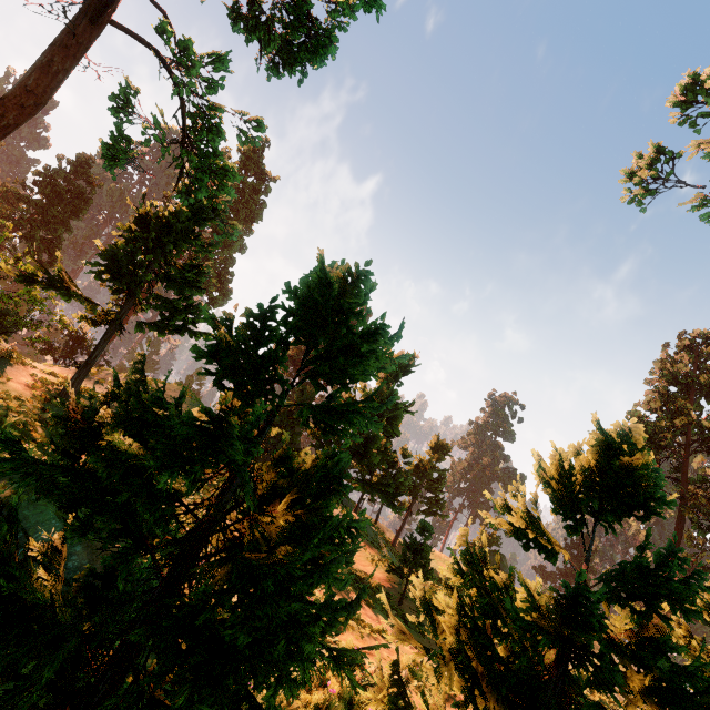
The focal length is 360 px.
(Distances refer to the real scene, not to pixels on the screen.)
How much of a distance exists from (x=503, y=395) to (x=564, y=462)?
7916 centimetres

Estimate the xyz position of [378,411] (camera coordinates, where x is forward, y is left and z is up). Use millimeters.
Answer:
(3100, -208, -489)

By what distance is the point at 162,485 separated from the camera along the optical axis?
174 centimetres

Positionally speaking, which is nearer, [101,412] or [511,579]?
[101,412]

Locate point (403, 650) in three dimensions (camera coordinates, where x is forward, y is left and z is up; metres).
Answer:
(10.95, -1.49, -9.12)

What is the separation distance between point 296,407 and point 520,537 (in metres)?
20.9

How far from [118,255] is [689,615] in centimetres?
1593

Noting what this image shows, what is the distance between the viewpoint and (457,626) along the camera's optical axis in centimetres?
308

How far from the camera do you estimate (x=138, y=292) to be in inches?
565

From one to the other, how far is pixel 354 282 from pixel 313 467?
1.78 meters

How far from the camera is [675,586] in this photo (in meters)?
2.96

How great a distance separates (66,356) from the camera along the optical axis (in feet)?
121

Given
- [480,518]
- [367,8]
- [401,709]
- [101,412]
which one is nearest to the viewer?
[101,412]

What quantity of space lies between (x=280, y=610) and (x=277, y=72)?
1646 cm

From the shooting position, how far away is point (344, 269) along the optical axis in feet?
8.20

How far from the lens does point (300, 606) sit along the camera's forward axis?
6.48 feet

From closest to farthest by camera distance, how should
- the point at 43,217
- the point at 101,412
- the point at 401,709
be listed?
the point at 101,412
the point at 401,709
the point at 43,217

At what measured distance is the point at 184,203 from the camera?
10164mm

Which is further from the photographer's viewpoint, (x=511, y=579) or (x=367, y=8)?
(x=367, y=8)

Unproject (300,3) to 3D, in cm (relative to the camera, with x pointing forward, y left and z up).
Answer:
(1103, 171, 1091)

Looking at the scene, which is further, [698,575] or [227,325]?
[698,575]

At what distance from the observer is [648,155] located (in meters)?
15.7

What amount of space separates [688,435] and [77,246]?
95.8 meters
